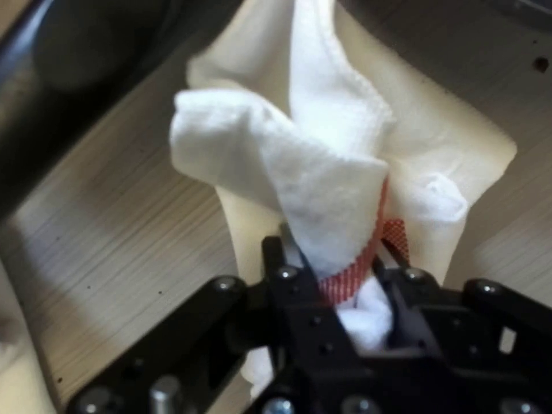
Compared with the point at (x=322, y=135), is the point at (x=175, y=333) farther from the camera? (yes/no)
Answer:
No
Who's closer to the camera, the point at (x=447, y=342) or the white towel located at (x=320, y=195)?
Answer:
The point at (x=447, y=342)
Measure the white towel located at (x=320, y=195) to the point at (x=64, y=33), straight line. (Unit: metres)
Answer:
0.078m
please estimate depth for the point at (x=2, y=278)
(Unit: metres)
Answer:
0.176m
Check: the point at (x=33, y=186) nearer than 0.2m to camera? (yes/no)
Answer:
Yes
depth of the point at (x=392, y=91)
(Unit: metres)
Answer:
0.138m
The point at (x=64, y=33) — depth (metres)?
Answer:
0.089m
